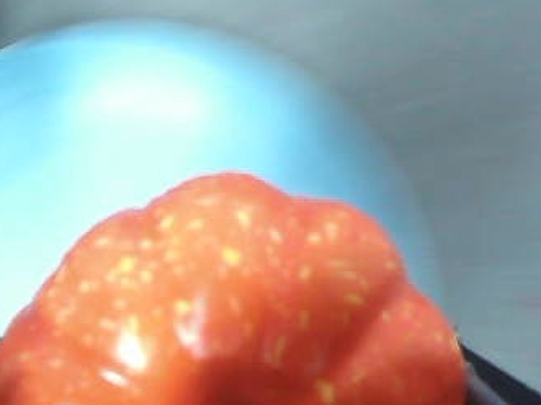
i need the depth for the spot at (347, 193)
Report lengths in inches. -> It's about 11.1 inches away.
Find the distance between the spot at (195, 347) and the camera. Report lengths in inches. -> Depth: 3.7 inches.
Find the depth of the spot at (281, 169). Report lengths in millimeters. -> Approximately 284 millimeters.
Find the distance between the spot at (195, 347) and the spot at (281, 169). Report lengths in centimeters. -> Estimated: 19.4 centimeters.
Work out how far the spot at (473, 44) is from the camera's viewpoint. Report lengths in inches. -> 12.3 inches or so.
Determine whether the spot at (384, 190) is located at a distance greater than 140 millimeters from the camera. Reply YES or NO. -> YES
